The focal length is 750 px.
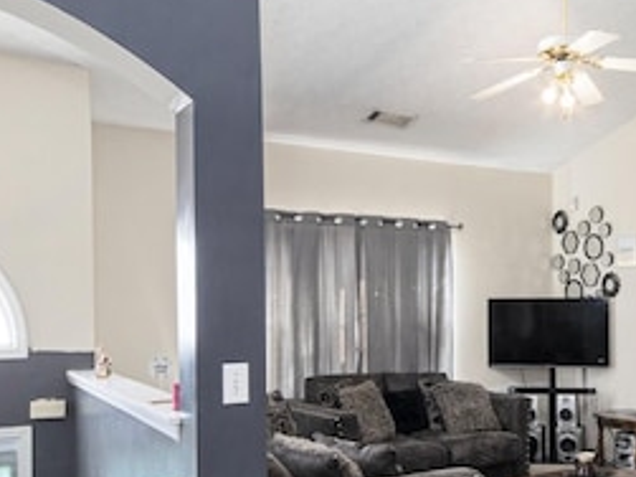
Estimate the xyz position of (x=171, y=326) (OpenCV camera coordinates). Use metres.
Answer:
(-1.05, 0.69, 5.85)

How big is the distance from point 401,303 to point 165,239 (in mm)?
2078

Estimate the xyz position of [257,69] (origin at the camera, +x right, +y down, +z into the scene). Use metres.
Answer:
(-0.17, -0.52, 2.57)

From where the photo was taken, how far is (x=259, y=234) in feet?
8.29

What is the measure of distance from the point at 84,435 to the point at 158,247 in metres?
1.82

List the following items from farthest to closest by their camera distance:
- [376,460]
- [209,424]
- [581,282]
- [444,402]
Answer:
1. [581,282]
2. [444,402]
3. [376,460]
4. [209,424]

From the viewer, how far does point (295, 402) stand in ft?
19.1

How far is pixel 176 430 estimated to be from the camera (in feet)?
8.30

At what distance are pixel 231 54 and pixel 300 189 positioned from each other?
13.3 ft

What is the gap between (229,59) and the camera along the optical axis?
2.55 meters

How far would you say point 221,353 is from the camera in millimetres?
2409

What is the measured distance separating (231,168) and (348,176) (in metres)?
4.34

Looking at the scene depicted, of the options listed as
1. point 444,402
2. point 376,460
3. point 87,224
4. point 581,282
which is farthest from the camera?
point 581,282

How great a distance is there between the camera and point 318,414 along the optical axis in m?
5.39

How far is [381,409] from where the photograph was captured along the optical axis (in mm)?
5854

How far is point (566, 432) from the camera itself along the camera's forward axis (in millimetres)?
6450

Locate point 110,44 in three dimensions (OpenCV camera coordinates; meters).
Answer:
(-0.57, -0.54, 2.42)

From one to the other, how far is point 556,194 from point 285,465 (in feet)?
16.9

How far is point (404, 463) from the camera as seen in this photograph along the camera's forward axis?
5.24 meters

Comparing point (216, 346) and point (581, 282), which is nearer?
point (216, 346)

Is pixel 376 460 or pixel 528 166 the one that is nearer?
pixel 376 460

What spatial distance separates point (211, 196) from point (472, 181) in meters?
5.13

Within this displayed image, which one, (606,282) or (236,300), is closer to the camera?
(236,300)
